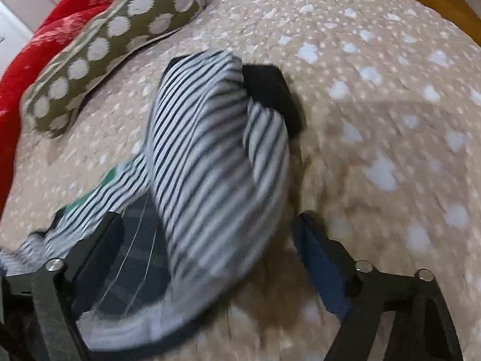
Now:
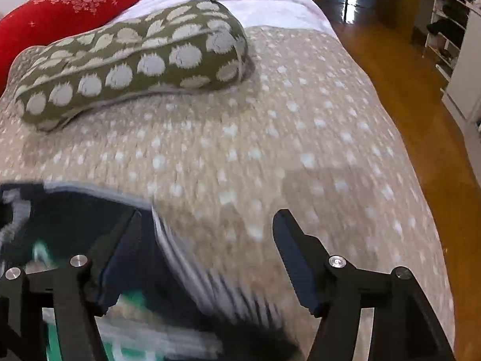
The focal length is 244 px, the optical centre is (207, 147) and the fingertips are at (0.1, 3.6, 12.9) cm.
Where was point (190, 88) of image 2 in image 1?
[162, 32]
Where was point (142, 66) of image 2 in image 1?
[112, 30]
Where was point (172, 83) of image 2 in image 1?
[144, 34]
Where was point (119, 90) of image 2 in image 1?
[102, 60]
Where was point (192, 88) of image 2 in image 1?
[164, 31]
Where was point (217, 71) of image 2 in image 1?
[173, 4]
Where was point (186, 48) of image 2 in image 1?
out of view
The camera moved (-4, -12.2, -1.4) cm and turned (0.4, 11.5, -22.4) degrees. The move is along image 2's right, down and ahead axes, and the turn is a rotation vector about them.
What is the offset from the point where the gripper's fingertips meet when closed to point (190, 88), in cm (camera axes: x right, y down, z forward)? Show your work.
Same point in image 1: (162, 32)
Lens distortion: too large to triangulate
Depth by eye: about 34.7 cm
Right of the camera: about -2.5 cm
Down from the camera: about -8.6 cm
Offset = (right, down, depth) - fingertips = (-2.5, -8.6, 34.7) - (0.1, 3.6, 12.9) = (-2.6, -12.2, 21.8) cm
Would closing now pinch that exact spot? no
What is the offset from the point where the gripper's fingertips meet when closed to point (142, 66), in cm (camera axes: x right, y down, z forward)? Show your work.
Same point in image 1: (112, 30)
Lens distortion: too large to triangulate
Depth by eye: about 31.5 cm
Right of the camera: about -8.9 cm
Down from the camera: about -11.2 cm
Offset = (right, down, depth) - fingertips = (-8.9, -11.2, 31.5) - (0.1, 3.6, 12.9) = (-9.0, -14.8, 18.6) cm
Would closing now pinch that exact spot? no
